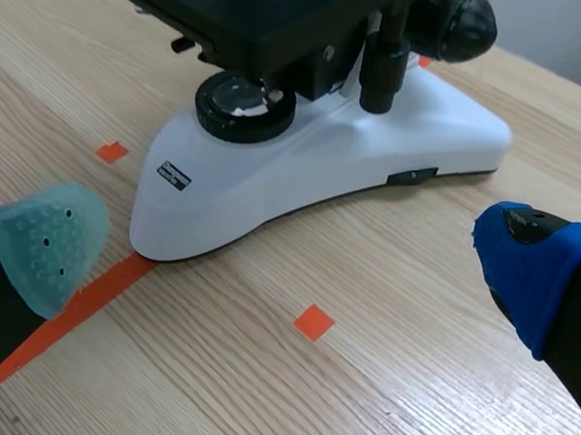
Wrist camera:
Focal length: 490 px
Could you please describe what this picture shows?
A white and black microscope stands on a light wooden surface marked with orange-red tape, with a teal gripper finger at the left edge and a blue one at the right.
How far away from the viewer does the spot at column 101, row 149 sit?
Depth: 40.3 cm.
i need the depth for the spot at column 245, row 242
I'd say 35.2 cm.
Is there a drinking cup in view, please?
No, there isn't.
